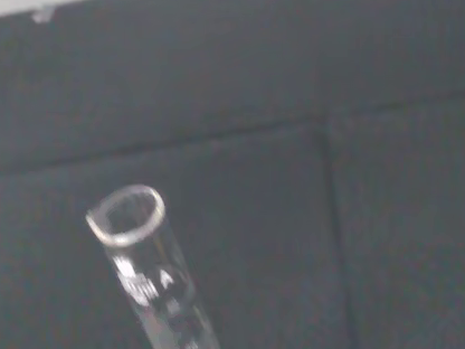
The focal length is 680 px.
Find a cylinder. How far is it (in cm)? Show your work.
Pixel: (150, 283)
Edge pixels: (123, 287), (186, 262)
Apparent size = sqrt((186 - 123)^2 + (287 - 262)^2) = 68 px
True size ≈ 2.6 cm
Distance = focal length * true size / apparent size = 680 * 2.6 / 68 = 26.0 cm
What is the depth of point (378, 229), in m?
0.49
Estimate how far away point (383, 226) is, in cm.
49.3
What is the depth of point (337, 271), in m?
0.47
